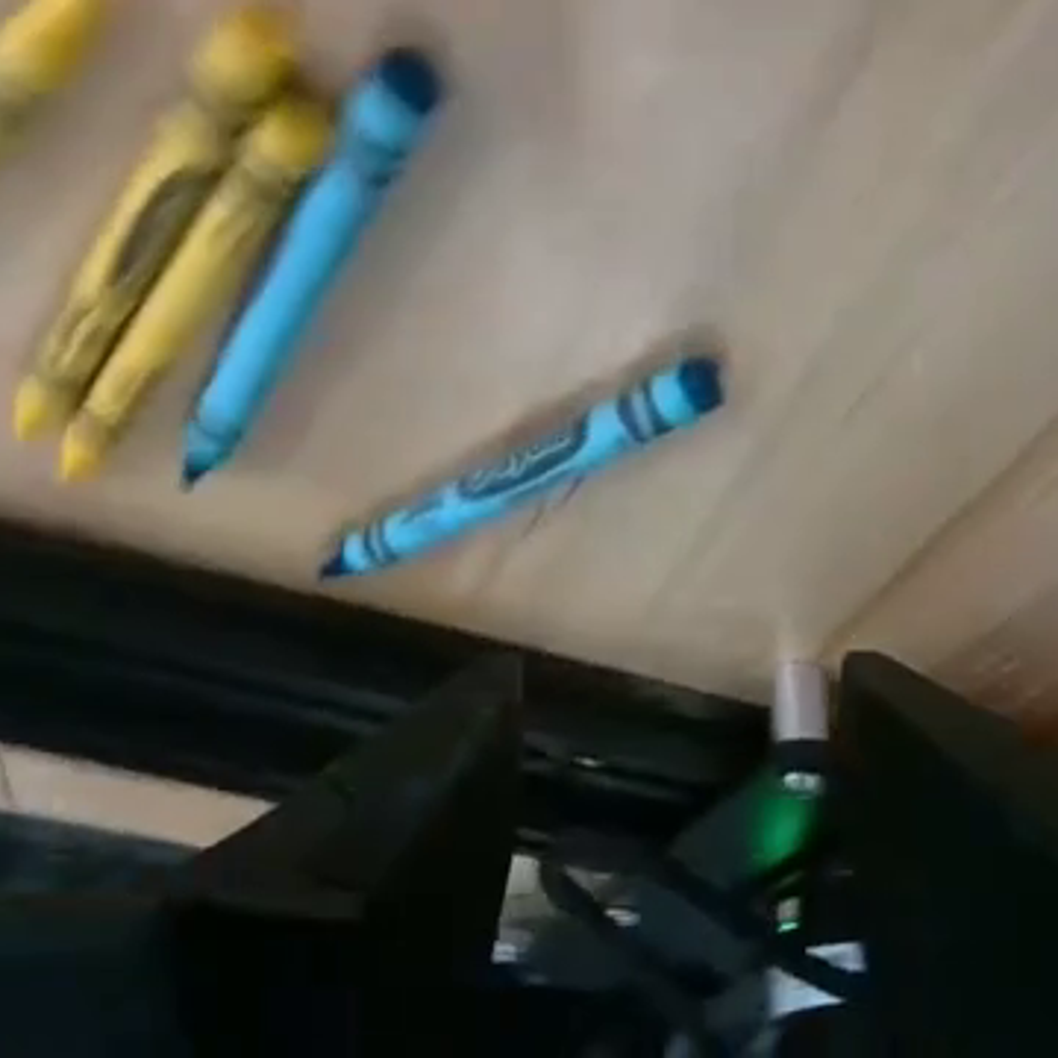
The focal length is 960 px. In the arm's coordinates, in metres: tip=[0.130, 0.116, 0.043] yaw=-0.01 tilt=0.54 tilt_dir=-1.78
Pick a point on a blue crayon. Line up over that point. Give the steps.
Blue crayon: at (674, 398)
Spot straight below the gripper: (707, 417)
Gap right in the image: about -0.005 m
Gap up in the image: about 0.003 m
Image right, in the arm's axes = (cos(yaw), sin(yaw)) = (cos(-0.01), sin(-0.01)) = (1.000, -0.010)
Image up, in the arm's axes = (-sin(yaw), cos(yaw)) = (0.010, 1.000)
Move = gap right * image right + gap up * image up = -0.005 * (1.000, -0.010) + 0.003 * (0.010, 1.000) = (-0.005, 0.003) m
Target = tip + move = (0.130, 0.116) + (-0.005, 0.003) = (0.125, 0.119) m
Distance to move = sqrt((-0.005)^2 + 0.003^2) = 0.006 m
Already lined up (within 0.02 m)? 0.006 < 0.02, so yes
